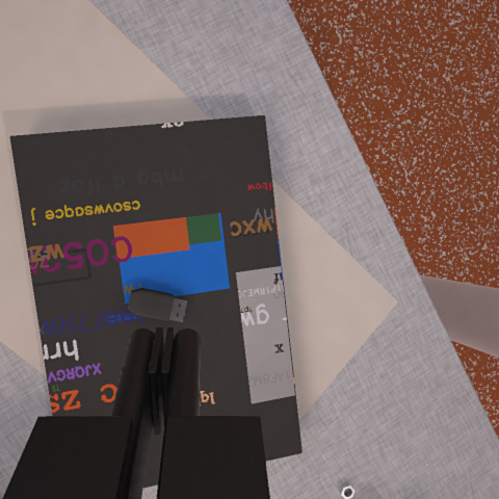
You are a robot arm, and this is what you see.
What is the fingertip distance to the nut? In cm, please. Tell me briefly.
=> About 29.9 cm straight-line.
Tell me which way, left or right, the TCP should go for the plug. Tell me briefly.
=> Pretty sure it's left.
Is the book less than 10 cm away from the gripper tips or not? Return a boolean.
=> false
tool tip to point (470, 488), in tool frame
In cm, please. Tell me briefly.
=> The fingertips need to go 21.8 cm right, 26.4 cm down and 13.9 cm forward.
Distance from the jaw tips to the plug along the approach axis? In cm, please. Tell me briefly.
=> Roughly 14.4 cm.
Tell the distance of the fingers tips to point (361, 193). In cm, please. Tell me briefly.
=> 25.8 cm in a straight line.
